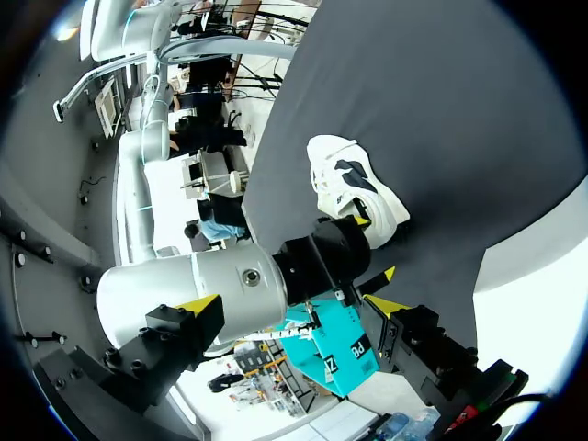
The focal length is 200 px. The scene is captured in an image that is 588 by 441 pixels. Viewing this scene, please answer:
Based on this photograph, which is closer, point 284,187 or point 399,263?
point 399,263

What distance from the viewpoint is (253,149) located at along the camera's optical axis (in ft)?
9.150

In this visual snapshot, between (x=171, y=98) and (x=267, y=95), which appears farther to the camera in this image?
(x=267, y=95)

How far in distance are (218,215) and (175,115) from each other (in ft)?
11.040

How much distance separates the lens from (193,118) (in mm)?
2681

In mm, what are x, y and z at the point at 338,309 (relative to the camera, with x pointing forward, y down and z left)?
(493, 233, -128)

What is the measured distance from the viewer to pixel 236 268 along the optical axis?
163 millimetres

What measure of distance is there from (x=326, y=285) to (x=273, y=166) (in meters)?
0.604

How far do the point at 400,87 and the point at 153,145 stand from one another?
0.662 m

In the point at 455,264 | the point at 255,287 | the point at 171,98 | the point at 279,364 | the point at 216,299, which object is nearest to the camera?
the point at 216,299

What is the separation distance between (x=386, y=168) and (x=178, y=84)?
15.258 feet

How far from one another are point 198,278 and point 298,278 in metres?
0.098

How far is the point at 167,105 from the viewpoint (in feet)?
1.774

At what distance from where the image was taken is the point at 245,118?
9.059ft

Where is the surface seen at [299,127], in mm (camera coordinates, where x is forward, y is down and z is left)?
(520, -288, -20)

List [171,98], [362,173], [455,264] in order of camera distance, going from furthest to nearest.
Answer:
[171,98]
[362,173]
[455,264]

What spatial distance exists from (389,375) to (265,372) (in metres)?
2.617

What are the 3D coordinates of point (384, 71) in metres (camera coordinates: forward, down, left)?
(0.247, -0.289, -0.173)

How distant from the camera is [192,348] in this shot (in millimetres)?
62

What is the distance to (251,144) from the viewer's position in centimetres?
281.2

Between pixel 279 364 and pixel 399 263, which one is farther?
pixel 279 364

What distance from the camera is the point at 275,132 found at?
0.642 meters

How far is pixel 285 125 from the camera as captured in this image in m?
0.575
